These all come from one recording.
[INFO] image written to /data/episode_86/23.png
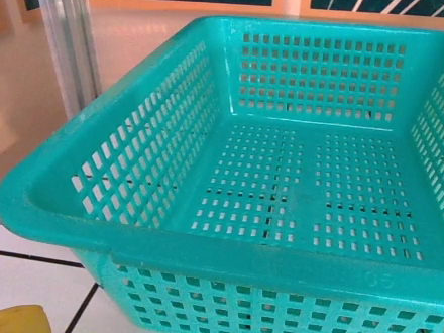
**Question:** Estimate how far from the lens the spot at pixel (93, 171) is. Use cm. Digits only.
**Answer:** 21.3

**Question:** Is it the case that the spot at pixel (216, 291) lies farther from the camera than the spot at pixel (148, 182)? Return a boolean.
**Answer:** false

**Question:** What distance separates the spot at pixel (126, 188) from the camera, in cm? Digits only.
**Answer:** 24.2

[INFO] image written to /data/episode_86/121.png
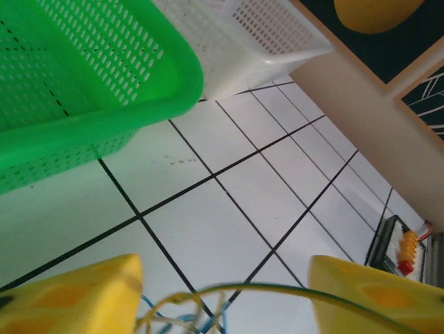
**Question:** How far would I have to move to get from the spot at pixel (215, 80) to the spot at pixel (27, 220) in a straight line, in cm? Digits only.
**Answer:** 24.6

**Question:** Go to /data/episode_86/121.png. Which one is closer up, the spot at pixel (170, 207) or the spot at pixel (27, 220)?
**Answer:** spot at pixel (27, 220)

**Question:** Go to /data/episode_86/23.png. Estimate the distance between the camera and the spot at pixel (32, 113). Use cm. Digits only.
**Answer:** 45.4

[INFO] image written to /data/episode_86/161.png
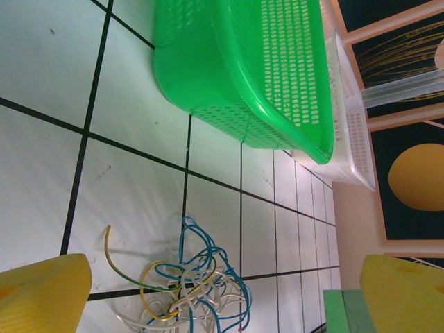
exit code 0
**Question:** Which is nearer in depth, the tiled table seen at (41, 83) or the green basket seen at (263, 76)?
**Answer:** tiled table

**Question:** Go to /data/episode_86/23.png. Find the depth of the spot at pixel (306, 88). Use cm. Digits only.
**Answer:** 42.5

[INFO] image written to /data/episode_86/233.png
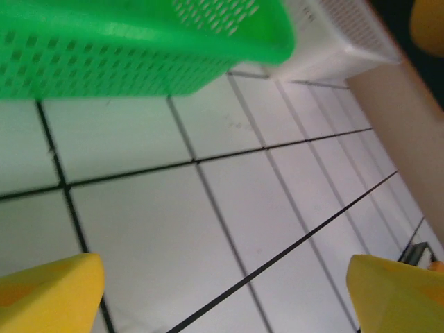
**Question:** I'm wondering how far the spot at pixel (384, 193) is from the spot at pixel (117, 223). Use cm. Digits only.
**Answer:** 44.4

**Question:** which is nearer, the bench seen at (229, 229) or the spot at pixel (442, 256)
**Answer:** bench seen at (229, 229)

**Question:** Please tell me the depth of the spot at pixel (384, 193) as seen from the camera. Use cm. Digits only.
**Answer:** 45.6

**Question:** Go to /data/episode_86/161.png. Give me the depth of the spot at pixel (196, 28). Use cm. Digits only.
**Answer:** 19.1

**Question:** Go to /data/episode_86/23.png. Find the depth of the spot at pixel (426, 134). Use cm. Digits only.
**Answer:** 35.9

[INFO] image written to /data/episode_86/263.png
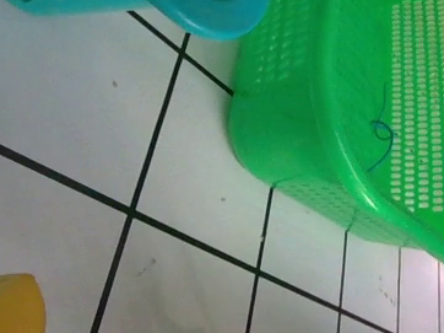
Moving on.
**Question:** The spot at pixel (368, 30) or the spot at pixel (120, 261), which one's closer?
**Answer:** spot at pixel (120, 261)

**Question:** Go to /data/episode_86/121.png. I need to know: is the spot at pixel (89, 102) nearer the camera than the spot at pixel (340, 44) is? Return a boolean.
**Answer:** true

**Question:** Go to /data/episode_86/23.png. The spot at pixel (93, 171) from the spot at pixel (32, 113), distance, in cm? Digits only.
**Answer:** 28.6

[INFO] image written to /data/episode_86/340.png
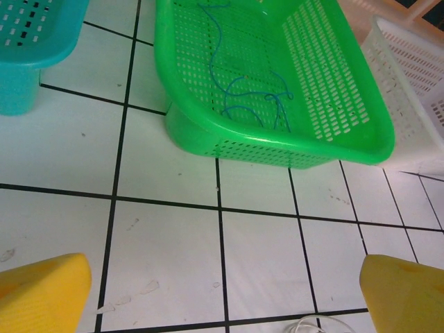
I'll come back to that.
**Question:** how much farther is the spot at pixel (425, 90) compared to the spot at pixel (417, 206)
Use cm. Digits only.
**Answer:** 16.7

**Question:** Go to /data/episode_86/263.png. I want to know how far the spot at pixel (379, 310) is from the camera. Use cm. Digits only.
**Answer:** 41.2

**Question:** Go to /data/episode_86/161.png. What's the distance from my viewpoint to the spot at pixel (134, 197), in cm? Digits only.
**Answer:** 20.3

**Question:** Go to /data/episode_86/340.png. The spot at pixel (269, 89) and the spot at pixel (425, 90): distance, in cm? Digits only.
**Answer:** 44.7

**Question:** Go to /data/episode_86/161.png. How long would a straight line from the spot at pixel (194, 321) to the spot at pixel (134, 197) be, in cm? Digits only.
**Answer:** 12.1

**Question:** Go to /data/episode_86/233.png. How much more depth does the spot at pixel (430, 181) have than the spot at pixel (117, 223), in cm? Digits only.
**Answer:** 40.2

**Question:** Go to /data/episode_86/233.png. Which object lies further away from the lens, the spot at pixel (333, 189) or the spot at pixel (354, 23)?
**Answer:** spot at pixel (354, 23)

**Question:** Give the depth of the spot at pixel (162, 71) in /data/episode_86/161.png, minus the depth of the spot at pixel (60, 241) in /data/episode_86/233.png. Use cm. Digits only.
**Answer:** 8.1

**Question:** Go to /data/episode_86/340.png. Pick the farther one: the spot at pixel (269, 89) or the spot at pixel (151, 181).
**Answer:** spot at pixel (269, 89)

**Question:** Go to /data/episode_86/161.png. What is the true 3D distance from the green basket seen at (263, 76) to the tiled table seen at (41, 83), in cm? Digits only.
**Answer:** 31.1

